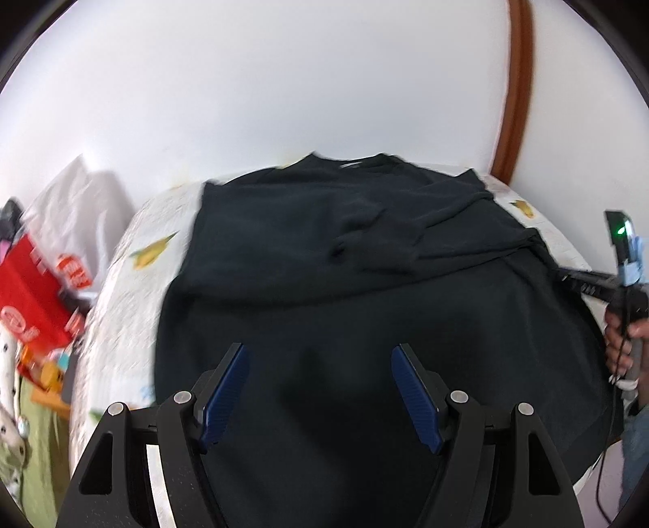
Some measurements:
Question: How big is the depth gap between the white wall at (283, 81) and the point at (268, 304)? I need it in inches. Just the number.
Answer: 5.2

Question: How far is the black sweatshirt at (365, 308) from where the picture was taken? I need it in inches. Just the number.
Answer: 8.5

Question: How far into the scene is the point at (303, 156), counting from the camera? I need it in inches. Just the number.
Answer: 18.6

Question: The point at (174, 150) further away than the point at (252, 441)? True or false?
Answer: true

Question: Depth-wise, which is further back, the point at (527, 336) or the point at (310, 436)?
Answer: point at (527, 336)

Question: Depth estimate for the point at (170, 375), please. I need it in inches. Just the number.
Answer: 6.6

